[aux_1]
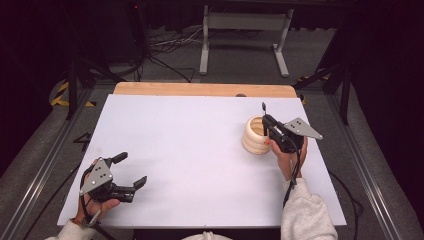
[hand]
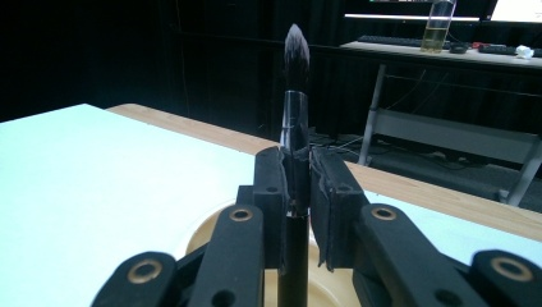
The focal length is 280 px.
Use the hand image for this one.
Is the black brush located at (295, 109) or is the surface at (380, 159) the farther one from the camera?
the surface at (380, 159)

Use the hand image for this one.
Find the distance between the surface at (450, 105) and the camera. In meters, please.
Roughly 1.46 m from the viewpoint.

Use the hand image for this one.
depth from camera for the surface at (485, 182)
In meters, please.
Roughly 1.61 m from the viewpoint.

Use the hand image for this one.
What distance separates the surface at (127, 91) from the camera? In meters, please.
The camera is 1.32 m from the surface at (127, 91).

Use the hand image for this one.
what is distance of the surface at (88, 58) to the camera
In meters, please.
I'd say 1.15 m.

